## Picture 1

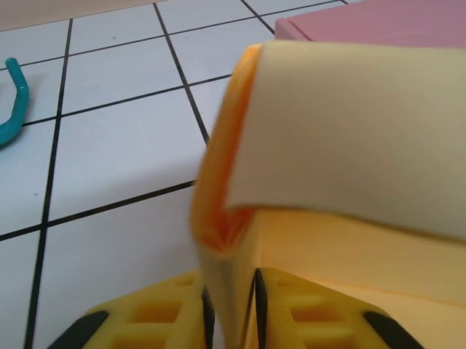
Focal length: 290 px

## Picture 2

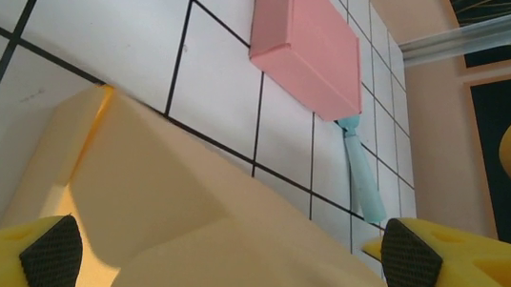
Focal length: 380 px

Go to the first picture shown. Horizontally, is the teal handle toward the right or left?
Left
